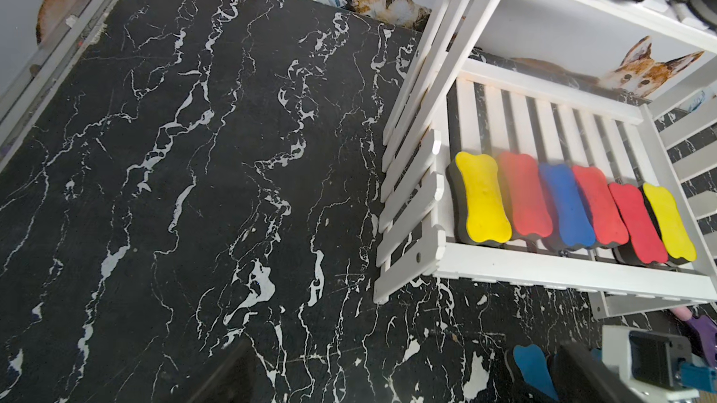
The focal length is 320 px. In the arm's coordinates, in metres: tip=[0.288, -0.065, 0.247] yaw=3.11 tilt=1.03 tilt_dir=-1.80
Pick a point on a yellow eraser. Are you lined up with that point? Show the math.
Yellow eraser: at (660, 201)
Where the gripper would land if it went straight down: (324, 371)
Gap right in the picture ≈ 0.285 m
Gap up in the picture ≈ 0.133 m
Picture right, in the arm's axes = (cos(yaw), sin(yaw)) = (cos(3.11), sin(3.11)) = (-1.000, 0.032)
Picture up, in the arm's axes = (-sin(yaw), cos(yaw)) = (-0.032, -1.000)
Move = gap right · picture right + gap up · picture up = 0.285 · (-1.000, 0.032) + 0.133 · (-0.032, -1.000) = (-0.289, -0.124) m
Goal = tip + move = (0.288, -0.065) + (-0.289, -0.124) = (-0.001, -0.189) m
Distance to move = √((-0.289)² + (-0.124)²) = 0.314 m
Lined up (within 0.02 m)? 0.314 ≥ 0.02, so no
